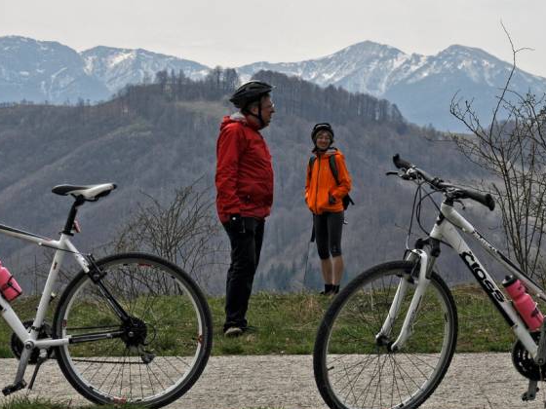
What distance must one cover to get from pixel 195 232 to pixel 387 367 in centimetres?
1102

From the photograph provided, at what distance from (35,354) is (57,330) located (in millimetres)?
177

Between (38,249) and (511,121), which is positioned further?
(511,121)

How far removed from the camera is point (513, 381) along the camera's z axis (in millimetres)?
6469

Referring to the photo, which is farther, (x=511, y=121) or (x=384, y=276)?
(x=511, y=121)

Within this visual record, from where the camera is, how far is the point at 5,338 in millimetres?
8529

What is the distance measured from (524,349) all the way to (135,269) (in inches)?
88.8

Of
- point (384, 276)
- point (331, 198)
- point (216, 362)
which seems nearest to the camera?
point (384, 276)

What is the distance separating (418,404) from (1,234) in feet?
8.47

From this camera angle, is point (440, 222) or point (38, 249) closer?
point (440, 222)

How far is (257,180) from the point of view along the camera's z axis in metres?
8.26

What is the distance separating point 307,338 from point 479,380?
7.66 ft

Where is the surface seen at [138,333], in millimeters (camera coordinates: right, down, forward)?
(-773, 745, 5735)

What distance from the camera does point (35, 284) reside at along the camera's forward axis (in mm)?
12146

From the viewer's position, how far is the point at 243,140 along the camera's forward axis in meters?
8.08

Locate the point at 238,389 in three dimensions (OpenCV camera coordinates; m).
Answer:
(-0.22, 1.17, 6.28)

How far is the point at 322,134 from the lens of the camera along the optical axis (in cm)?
1129

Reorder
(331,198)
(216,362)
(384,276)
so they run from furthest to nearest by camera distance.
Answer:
(331,198)
(216,362)
(384,276)

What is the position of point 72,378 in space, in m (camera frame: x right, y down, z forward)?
(-1.13, 0.98, 5.61)

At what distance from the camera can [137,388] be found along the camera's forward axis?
18.8 feet

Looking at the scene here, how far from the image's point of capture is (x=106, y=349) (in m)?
5.70

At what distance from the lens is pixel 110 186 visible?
18.6ft

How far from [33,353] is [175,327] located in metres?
0.82
